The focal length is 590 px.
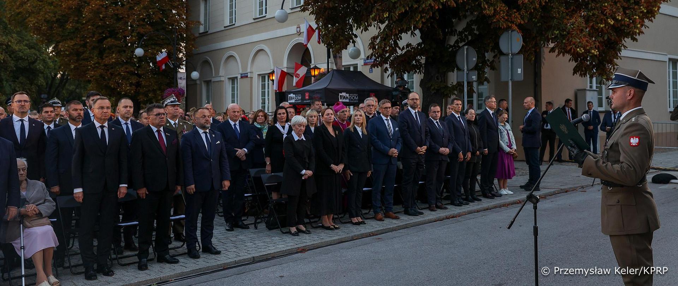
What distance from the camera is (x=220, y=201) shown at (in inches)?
501

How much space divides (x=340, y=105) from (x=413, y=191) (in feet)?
8.19

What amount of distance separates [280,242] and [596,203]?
6185 millimetres

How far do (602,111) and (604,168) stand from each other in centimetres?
1937

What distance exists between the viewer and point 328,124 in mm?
9547

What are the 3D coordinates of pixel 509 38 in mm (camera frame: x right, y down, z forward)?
(3761, -2316, 13141)

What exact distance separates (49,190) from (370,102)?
5884mm

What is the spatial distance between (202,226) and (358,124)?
333 centimetres

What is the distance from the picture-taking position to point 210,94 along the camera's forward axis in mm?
34250

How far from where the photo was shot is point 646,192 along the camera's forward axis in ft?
14.2

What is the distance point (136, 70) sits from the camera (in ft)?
105

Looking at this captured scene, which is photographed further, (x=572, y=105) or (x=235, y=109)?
(x=572, y=105)

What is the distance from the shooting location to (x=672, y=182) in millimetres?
13430

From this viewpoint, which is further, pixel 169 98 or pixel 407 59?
pixel 407 59

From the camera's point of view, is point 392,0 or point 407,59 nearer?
point 392,0

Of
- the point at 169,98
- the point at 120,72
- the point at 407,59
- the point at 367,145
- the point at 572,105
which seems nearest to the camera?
the point at 169,98

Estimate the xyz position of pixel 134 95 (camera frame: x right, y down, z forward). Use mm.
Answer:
(-11078, -2590, 32156)

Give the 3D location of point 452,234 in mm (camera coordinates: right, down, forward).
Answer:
(1665, 1339, 8711)

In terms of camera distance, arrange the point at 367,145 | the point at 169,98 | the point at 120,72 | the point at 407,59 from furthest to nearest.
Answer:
the point at 120,72, the point at 407,59, the point at 367,145, the point at 169,98

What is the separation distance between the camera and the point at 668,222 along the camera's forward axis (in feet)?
29.2

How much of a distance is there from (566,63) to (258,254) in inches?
649

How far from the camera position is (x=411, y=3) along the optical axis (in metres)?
14.3

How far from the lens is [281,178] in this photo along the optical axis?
31.6 ft
